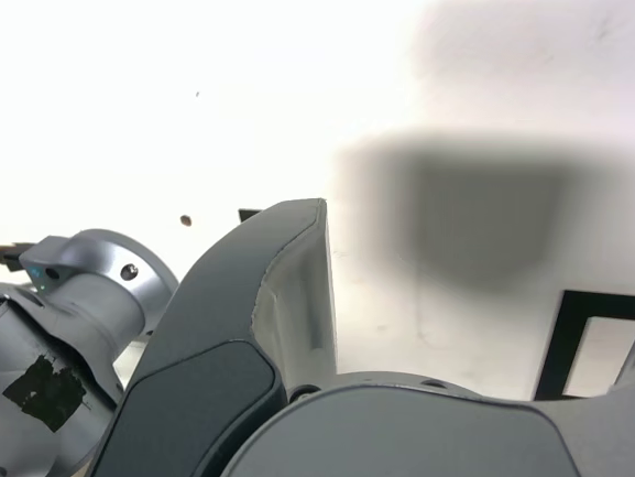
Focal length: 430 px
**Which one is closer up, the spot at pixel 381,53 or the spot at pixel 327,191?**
The spot at pixel 381,53

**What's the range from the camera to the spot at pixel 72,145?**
Approx. 27.9cm

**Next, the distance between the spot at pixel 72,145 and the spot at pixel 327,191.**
Approx. 17.2cm

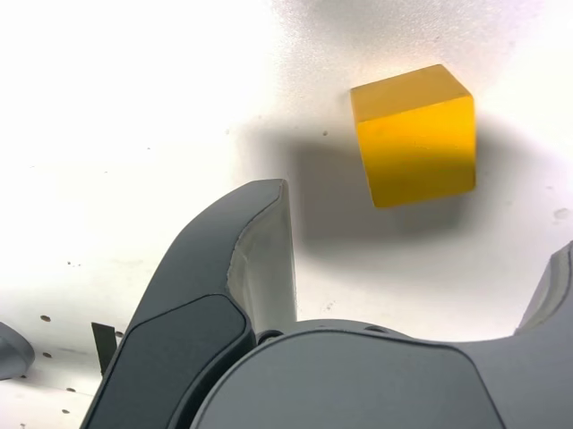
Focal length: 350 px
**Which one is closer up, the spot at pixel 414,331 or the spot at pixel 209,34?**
The spot at pixel 209,34

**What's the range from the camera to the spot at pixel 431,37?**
Approx. 14.2cm

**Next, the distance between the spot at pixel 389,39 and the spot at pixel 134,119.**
Approx. 12.7cm

